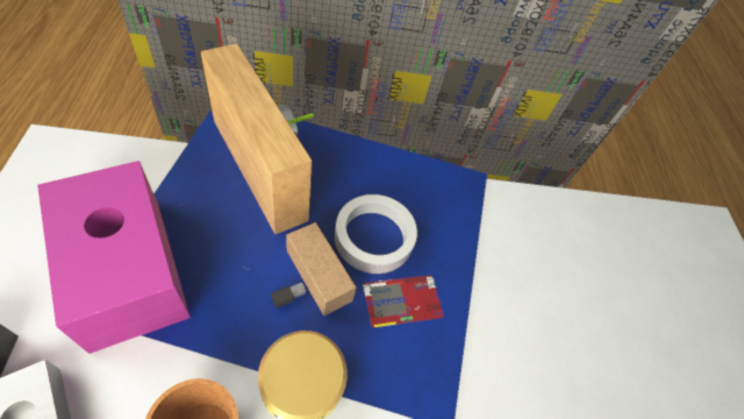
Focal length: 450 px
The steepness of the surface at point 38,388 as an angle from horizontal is 0°.
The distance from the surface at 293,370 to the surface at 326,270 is 10.9 cm.
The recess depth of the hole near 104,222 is 3.4 cm.
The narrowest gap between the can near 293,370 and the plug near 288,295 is 4.0 cm.
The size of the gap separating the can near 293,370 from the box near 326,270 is 3.0 cm.
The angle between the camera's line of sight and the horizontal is 55°.
